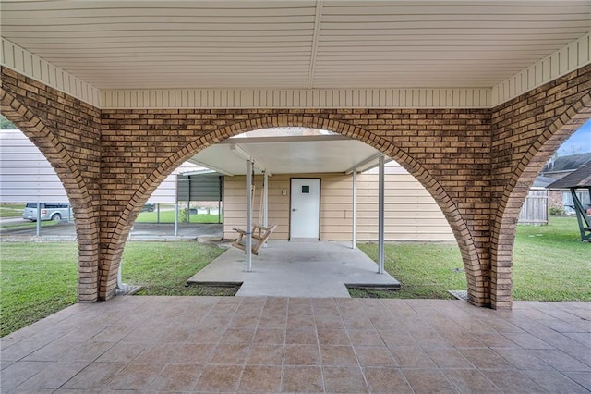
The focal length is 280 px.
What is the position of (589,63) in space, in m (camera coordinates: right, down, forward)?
(2.60, -1.18, 2.44)

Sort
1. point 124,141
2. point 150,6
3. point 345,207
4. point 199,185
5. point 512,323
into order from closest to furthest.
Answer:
point 150,6
point 512,323
point 124,141
point 345,207
point 199,185

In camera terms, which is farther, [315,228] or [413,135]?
[315,228]

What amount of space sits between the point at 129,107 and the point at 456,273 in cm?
609

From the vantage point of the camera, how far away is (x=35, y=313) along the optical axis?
3311 mm

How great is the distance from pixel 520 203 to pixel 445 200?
797mm

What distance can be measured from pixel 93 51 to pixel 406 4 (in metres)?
2.85

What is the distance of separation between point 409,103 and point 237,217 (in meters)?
6.79

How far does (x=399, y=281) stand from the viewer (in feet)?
15.5

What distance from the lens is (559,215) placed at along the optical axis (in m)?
14.7

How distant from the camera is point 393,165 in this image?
9016mm

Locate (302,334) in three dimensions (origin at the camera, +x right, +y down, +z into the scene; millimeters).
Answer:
(70, 1390, 2795)

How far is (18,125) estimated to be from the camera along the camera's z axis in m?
2.89

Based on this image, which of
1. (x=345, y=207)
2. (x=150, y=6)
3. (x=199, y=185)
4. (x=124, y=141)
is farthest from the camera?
(x=199, y=185)

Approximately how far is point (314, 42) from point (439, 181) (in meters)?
2.34

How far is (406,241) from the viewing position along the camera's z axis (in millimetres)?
8914

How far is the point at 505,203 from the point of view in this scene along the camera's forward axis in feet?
10.8

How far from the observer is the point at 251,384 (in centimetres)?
207

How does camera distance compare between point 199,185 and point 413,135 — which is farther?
point 199,185

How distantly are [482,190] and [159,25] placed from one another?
3.98 m

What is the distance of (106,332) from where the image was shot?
2.82 metres

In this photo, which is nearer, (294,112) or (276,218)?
(294,112)

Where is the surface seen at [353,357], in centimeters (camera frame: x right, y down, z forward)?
(51, 140, 241)
